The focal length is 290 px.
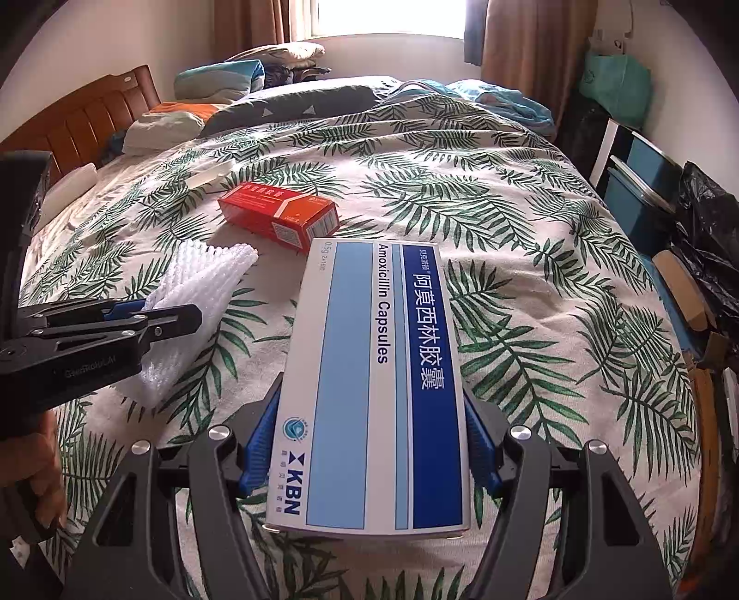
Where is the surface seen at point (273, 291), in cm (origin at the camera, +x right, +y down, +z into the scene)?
(-6.8, -1.1, 20.3)

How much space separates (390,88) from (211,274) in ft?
2.597

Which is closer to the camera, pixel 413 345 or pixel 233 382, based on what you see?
pixel 413 345

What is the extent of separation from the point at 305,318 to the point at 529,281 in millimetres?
173

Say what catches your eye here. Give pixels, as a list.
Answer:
- wooden headboard (84,124)

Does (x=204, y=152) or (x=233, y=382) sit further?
(x=204, y=152)

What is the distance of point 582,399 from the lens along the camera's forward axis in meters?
0.128

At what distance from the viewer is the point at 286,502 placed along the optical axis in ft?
0.229

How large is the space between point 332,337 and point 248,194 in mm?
218

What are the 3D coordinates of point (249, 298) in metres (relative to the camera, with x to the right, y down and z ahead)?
(-0.086, -0.006, 0.200)

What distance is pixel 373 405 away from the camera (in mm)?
92

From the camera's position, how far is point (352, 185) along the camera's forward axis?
31.5 centimetres

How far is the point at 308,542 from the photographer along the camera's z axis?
9.6 centimetres

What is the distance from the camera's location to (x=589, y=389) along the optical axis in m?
0.131

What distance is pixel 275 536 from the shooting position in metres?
0.096

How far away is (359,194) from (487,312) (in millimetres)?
197

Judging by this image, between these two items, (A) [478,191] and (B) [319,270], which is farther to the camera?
(A) [478,191]

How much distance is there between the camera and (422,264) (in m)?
0.132
